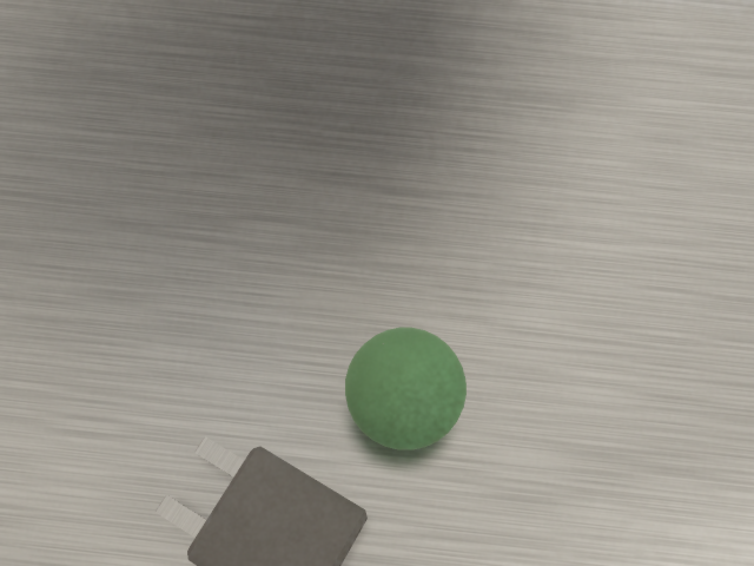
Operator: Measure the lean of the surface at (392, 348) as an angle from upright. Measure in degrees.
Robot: 60°.
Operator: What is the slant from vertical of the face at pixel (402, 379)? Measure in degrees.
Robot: 81°.
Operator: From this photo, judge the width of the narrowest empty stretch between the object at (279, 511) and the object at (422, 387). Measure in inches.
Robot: 0.8 in.
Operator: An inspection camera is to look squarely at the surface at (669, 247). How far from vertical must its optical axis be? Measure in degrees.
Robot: 0°.
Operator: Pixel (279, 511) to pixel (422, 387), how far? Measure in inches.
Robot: 2.4 in.
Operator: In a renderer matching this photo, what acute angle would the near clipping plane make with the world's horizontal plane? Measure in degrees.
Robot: 21°.
